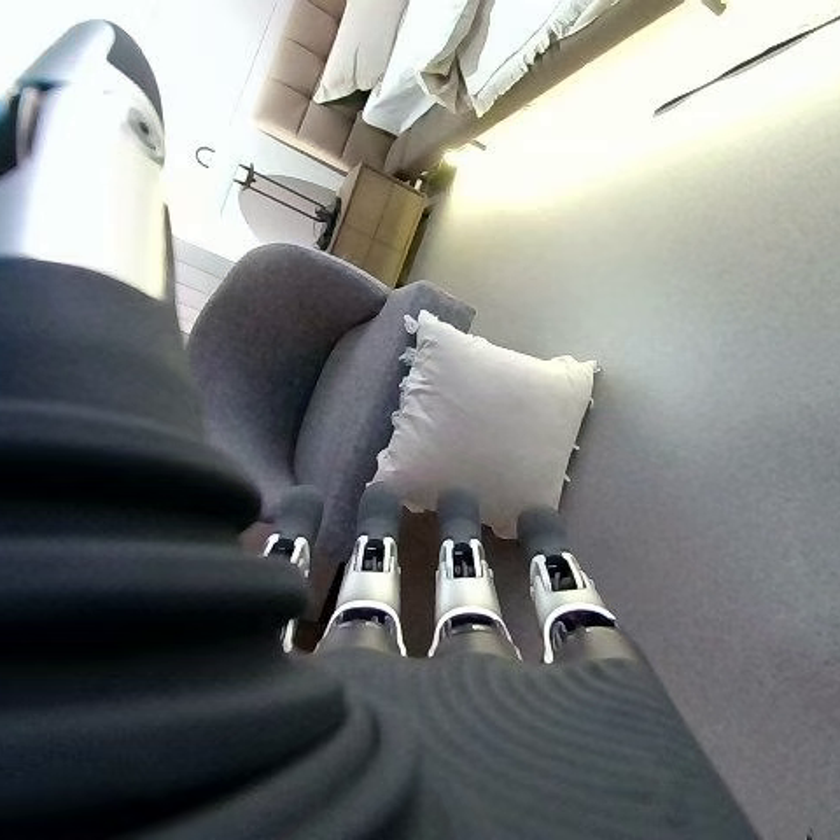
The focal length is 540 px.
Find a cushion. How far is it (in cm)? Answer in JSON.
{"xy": [487, 420], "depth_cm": 108.1}
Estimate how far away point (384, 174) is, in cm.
267.7
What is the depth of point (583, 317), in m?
1.317
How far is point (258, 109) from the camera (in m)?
2.783
